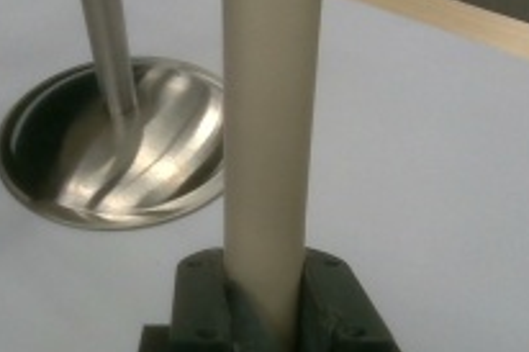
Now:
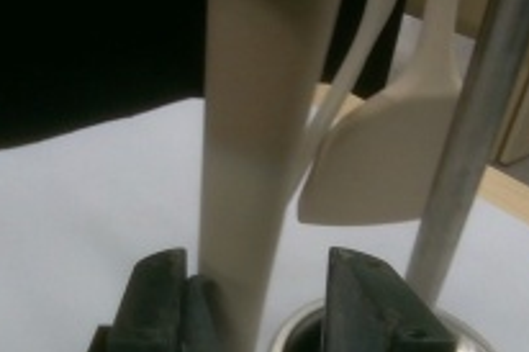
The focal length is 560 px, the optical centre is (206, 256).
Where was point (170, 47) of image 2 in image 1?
out of view
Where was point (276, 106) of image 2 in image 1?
moved
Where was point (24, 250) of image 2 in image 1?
out of view
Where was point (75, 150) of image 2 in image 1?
out of view
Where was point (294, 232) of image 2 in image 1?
[22, 24]
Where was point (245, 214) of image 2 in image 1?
moved
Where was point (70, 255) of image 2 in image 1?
out of view
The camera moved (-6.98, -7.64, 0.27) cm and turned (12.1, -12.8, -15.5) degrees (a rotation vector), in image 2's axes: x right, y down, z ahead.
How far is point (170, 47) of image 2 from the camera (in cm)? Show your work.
Match in image 1: out of view, so can't triangulate
Estimated depth ≈ 97.0 cm
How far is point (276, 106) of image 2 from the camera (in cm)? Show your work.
Match in image 1: it moved, so can't triangulate
Estimated depth ≈ 8.4 cm
